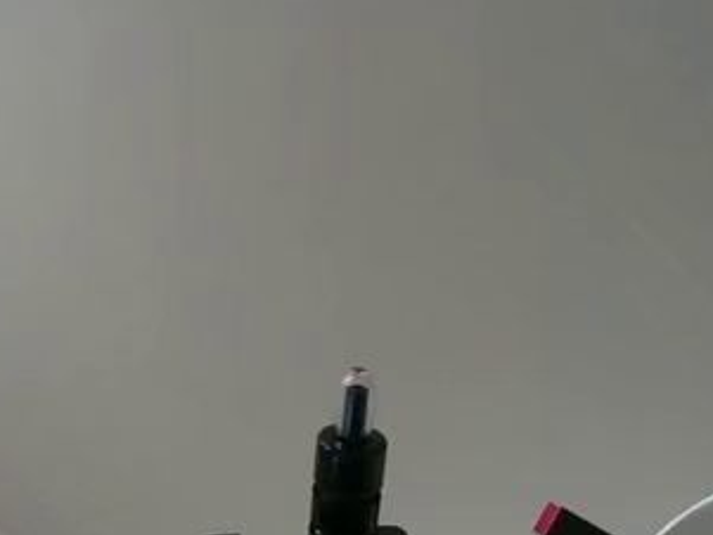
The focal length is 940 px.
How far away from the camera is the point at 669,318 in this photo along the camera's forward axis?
16.04 inches

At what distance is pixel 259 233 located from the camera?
0.47 meters

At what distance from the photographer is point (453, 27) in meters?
0.36

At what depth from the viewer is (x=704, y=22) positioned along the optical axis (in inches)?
12.75

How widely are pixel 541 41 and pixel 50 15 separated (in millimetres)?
229

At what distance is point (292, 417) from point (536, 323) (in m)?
0.18

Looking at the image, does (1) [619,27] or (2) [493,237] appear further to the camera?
(2) [493,237]

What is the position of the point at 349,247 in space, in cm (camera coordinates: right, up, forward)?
(-0.4, 1.0, 45.4)

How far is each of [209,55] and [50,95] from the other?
10.4 cm

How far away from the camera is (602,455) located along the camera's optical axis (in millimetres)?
474

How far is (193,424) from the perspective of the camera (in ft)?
1.97

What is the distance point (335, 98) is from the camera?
1.320ft

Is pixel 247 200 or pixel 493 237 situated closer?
pixel 493 237

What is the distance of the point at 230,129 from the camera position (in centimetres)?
43.5

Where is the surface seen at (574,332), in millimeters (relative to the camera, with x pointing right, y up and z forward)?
(98, -30, 432)

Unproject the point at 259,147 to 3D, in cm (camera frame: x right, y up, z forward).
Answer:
(-4.6, 5.6, 43.6)

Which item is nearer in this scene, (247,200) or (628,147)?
(628,147)

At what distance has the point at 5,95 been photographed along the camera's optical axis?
1.563 ft

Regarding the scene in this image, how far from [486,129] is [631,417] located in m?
0.16

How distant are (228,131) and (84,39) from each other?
0.08m

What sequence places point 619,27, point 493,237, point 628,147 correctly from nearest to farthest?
point 619,27
point 628,147
point 493,237

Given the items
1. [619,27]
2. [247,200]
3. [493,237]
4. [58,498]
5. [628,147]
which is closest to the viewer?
[619,27]

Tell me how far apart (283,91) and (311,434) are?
0.766 ft
